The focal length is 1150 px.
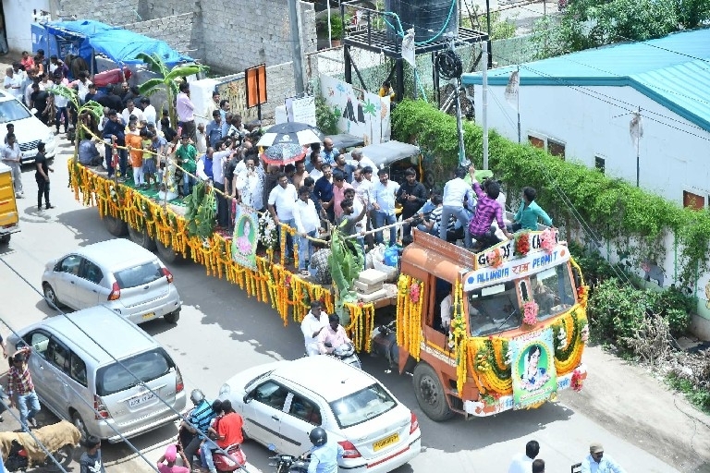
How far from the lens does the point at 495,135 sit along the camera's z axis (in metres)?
22.3

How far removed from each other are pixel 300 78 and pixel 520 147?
182 inches

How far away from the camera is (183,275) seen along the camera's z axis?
2194cm

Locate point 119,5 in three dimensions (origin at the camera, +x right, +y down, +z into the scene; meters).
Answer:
(-7.48, -7.36, 36.56)

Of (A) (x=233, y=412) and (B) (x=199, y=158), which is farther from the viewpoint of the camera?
(B) (x=199, y=158)

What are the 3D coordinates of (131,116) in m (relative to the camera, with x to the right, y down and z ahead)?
(-4.53, -2.43, 23.34)

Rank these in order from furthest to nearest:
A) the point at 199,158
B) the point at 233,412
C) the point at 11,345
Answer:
the point at 199,158 > the point at 11,345 > the point at 233,412

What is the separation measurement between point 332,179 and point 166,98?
35.0 feet

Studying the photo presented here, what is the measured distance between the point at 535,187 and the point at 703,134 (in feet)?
10.6

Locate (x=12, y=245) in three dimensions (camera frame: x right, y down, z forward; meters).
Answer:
(-7.01, 0.18, 23.55)

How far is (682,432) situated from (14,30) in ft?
91.7

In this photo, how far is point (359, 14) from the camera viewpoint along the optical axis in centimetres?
3058

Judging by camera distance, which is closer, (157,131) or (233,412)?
(233,412)

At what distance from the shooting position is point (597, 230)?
790 inches

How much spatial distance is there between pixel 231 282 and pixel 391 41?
7.45 metres

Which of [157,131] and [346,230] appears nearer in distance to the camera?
[346,230]

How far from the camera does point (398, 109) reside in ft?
81.7

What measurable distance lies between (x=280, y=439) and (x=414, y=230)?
11.5ft

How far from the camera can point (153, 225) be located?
22.2 m

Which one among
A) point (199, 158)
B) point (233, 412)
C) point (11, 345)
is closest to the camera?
point (233, 412)

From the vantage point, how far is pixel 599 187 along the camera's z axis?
19.8 metres

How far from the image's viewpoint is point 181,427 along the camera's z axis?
1482 centimetres

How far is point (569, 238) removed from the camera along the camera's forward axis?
20.7 meters
